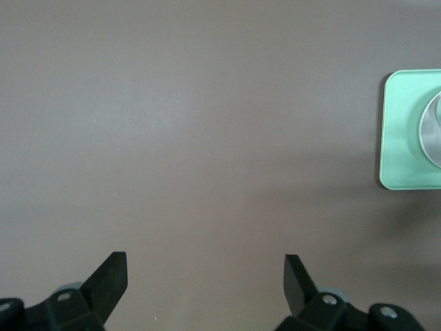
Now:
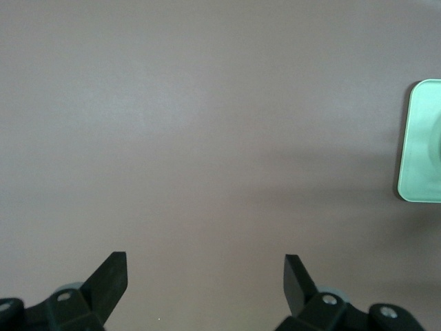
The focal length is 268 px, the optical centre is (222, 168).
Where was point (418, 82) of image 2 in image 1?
[391, 73]
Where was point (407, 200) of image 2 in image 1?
[389, 188]
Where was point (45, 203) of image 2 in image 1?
[39, 210]
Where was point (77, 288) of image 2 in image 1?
on the gripper
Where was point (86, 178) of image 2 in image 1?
[77, 184]
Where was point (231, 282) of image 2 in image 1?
[223, 278]
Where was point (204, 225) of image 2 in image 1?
[194, 224]
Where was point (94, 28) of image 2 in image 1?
[78, 39]
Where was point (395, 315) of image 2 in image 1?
on the gripper
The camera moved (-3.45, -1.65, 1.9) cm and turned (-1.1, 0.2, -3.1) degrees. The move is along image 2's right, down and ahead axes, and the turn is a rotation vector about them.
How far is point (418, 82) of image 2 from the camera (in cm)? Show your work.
Same point in image 1: (391, 73)
Lens distortion: small
Without the rotation = (391, 73) rotated by (1.1, -0.2, 3.1) degrees = (396, 77)
Parallax in x = 396 - 418 = -22 px
Pixels from centre = 396 - 222 = 174 px
Depth = (focal length * move right - pixels from centre * move ahead) / parallax = (268 * (-3.45) - 174 * 1.9) / (-22) = (-924.6 - 330.6) / (-22) = -1255.2 / (-22) = 57.1 cm
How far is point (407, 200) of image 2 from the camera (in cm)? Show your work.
Same point in image 1: (389, 188)
Lens distortion: small
Without the rotation = (389, 188) rotated by (1.1, -0.2, 3.1) degrees = (386, 192)
Parallax in x = 386 - 407 = -21 px
Pixels from centre = 386 - 222 = 164 px
Depth = (focal length * move right - pixels from centre * move ahead) / parallax = (268 * (-3.45) - 164 * 1.9) / (-21) = (-924.6 - 311.6) / (-21) = -1236.2 / (-21) = 58.9 cm
